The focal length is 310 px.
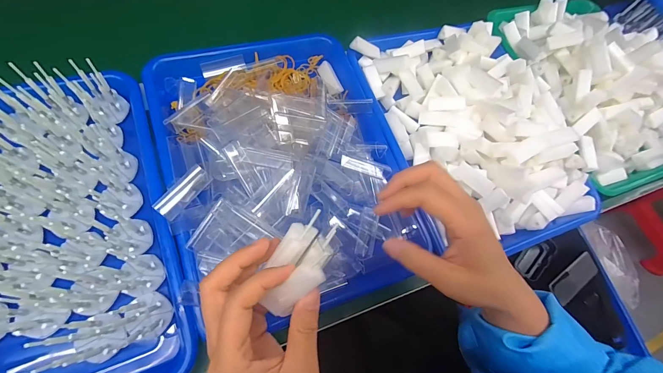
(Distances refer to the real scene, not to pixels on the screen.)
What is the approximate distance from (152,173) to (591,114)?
545mm

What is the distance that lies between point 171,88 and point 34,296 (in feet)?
0.806

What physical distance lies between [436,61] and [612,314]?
62.3 cm

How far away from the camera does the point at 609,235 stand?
3.261 feet

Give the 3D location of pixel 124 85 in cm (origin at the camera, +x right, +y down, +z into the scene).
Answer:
(-23.1, -11.3, 35.1)

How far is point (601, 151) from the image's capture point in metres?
0.419

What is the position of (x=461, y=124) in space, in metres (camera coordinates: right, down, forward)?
(0.167, -0.080, 0.405)

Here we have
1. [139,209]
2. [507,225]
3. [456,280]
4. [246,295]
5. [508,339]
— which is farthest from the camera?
[507,225]

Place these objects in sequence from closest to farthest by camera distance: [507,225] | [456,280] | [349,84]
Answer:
[456,280] < [507,225] < [349,84]

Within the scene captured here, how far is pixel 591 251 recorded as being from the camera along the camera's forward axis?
67.9 cm

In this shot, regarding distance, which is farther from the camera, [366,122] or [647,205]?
[647,205]

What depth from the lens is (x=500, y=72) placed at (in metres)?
0.458

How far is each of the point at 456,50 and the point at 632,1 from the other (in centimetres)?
43.0

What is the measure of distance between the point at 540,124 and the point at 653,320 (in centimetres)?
168.4

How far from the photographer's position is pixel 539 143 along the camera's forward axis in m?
0.373

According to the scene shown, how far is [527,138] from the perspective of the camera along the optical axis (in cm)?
37.6

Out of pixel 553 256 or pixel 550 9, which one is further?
pixel 553 256

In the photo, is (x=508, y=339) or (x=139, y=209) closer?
(x=508, y=339)

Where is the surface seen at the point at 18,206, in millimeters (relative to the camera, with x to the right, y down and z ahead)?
(-296, 19, 297)

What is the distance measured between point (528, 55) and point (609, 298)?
0.539 meters

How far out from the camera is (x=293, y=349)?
0.206 meters

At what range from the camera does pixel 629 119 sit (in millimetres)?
426

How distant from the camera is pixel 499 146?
376 mm
